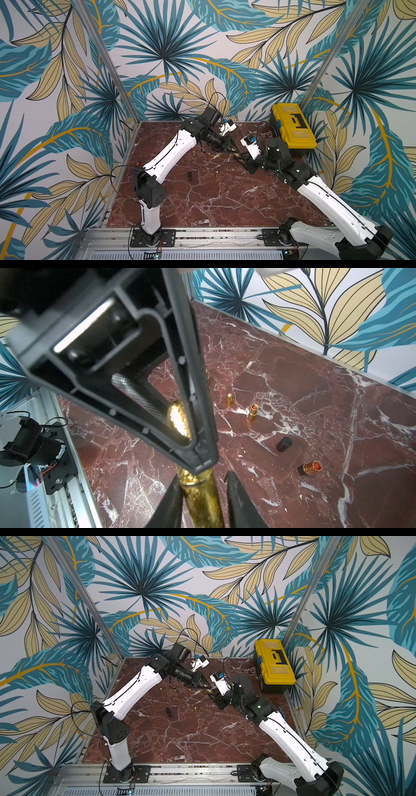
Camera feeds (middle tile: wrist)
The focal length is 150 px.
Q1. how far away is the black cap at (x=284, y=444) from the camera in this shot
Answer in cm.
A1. 31.1 cm

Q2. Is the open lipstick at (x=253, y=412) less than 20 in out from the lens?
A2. Yes

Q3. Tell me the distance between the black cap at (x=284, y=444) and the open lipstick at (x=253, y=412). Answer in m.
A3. 0.090 m

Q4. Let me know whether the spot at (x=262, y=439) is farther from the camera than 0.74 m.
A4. No

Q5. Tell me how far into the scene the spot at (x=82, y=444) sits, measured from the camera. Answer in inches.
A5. 16.7 in

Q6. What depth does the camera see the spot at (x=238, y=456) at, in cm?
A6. 35.1 cm

